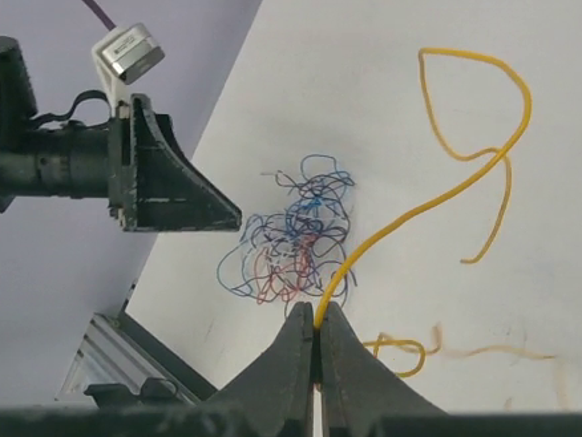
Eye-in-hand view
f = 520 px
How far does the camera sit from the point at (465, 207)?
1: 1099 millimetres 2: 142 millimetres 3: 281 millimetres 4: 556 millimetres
4
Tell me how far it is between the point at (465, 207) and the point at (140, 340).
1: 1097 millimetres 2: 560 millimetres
2
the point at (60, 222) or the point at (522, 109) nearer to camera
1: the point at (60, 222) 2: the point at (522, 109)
2
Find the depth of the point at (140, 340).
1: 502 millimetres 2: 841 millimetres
2
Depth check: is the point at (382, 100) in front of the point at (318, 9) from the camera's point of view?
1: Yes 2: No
1
